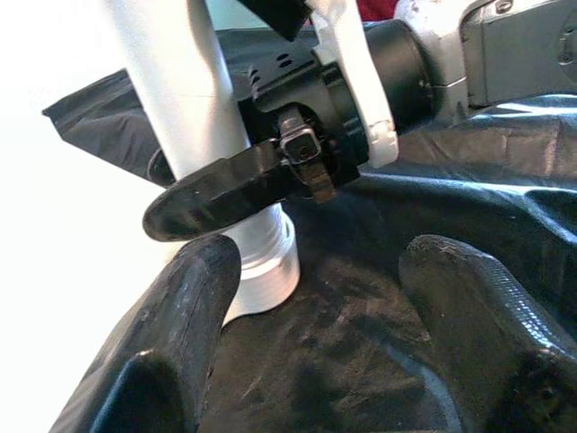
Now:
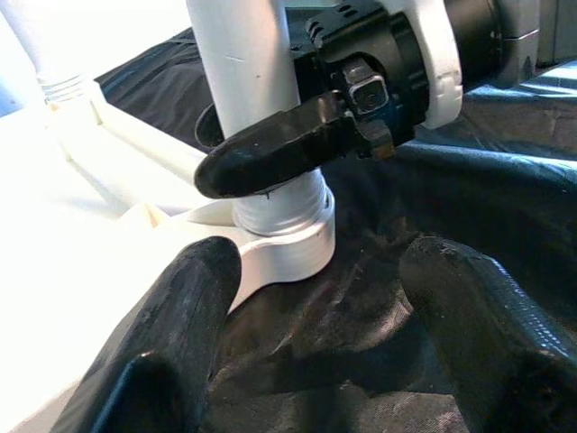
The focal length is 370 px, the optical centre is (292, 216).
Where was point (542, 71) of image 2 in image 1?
[477, 111]
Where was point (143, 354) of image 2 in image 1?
on the gripper
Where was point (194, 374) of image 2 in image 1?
on the gripper
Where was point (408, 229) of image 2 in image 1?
[372, 257]
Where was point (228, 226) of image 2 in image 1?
hidden
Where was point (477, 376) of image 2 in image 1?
on the gripper
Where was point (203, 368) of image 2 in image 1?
on the gripper
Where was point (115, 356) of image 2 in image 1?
on the gripper
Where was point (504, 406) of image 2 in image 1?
on the gripper
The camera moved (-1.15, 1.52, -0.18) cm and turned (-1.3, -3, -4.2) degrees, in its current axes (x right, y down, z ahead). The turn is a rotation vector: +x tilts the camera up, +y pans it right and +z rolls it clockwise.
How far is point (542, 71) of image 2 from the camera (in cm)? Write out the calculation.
Same point in image 1: (477, 111)
Lens distortion: small
Without the rotation = (477, 111) rotated by (1.3, 3, 4.2) degrees = (511, 114)
Disparity in y = 114 − 71 = 43 px
Pixels from centre = 114 − 216 = -102 px
Depth = (focal length × move down − pixels from centre × move ahead) / disparity = (370 × 1.52 − (-102) × (-0.18)) / 43 = (562.4 − 18.36) / 43 = 544.04 / 43 = 12.7 cm
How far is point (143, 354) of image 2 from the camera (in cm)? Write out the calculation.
Same point in image 1: it moves with the camera, so can't triangulate
Depth by eye ≈ 5.7 cm
